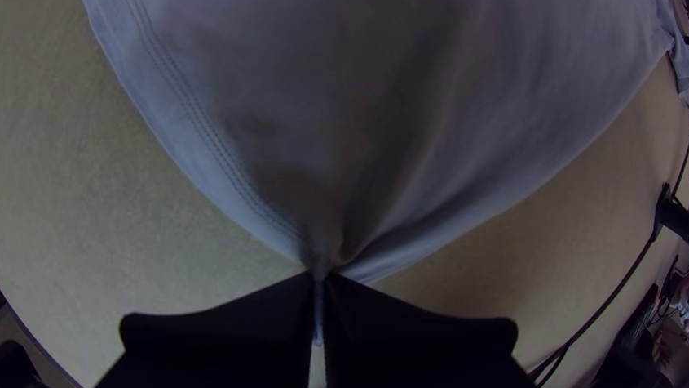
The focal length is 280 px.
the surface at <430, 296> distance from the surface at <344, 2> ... 13.3 cm.
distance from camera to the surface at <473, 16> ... 8.8 cm.
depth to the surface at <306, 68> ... 9.1 cm.
